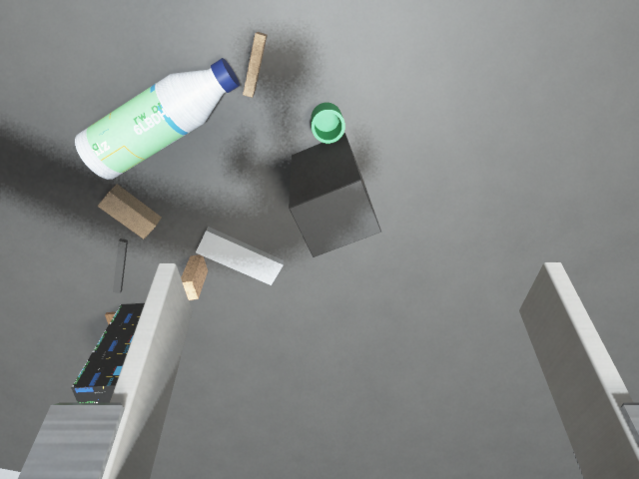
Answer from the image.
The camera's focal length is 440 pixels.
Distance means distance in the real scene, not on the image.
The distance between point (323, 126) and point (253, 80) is 9 cm.
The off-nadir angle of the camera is 28°.
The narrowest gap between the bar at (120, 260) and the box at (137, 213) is 3 cm.
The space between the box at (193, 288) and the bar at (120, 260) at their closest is 8 cm.
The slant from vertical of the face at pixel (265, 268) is 90°.
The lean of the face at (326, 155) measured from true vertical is 0°.
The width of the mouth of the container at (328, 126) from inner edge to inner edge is 3 cm.
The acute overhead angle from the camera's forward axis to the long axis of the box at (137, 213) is 41°.
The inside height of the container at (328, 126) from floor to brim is 4 cm.
